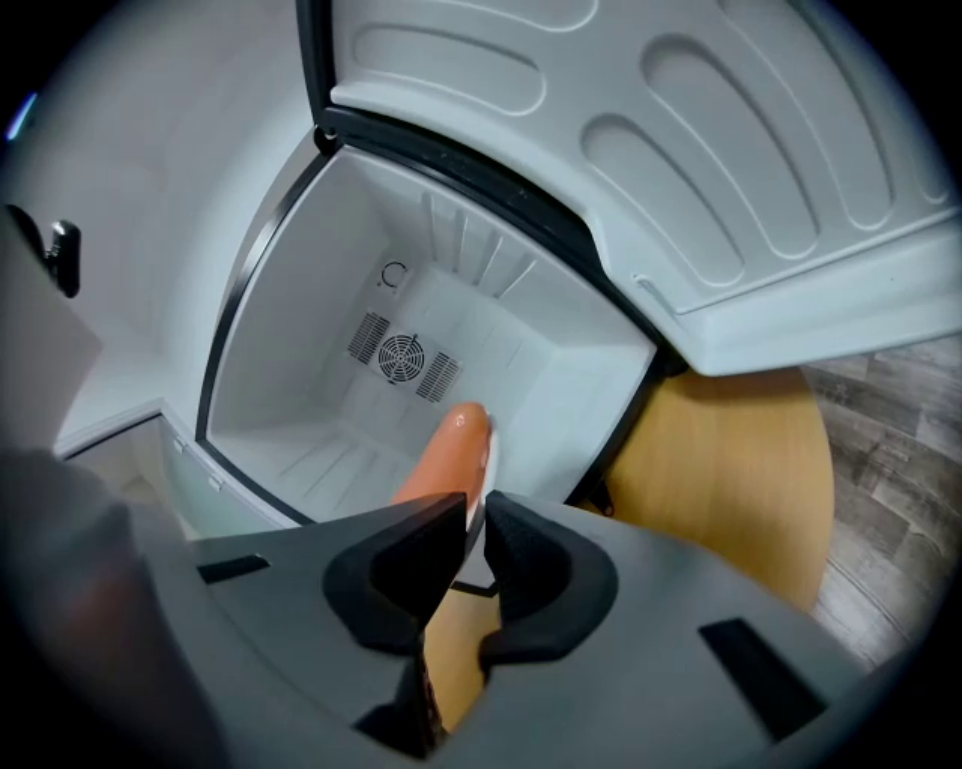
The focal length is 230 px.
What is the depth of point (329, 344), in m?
0.367
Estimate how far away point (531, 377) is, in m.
0.430
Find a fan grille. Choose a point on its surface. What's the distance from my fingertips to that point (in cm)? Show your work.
Where the fingertips would meet: pixel (466, 489), depth ≈ 10.7 cm
Fan grille: pixel (402, 353), depth ≈ 39.1 cm
Forward = object depth − fingertip depth = 39.1 − 10.7 = 28.4 cm
Right of the fingertips ≈ -13.3 cm
Down from the fingertips ≈ -10.5 cm
Straight-line distance = √(forward² + right² + down²) = √(28.4² + (-13.3)² + (-10.5)²) = 33.1 cm
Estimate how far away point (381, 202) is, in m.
0.225
